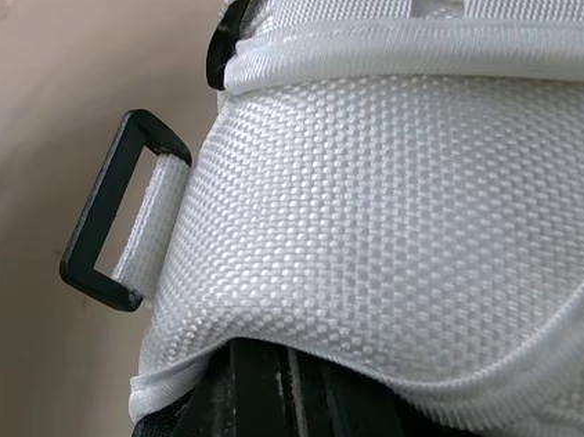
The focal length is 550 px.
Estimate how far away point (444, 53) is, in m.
0.069
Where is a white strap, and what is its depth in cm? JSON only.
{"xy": [139, 266], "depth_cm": 8.0}
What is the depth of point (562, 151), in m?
0.067
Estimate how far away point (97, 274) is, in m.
0.086
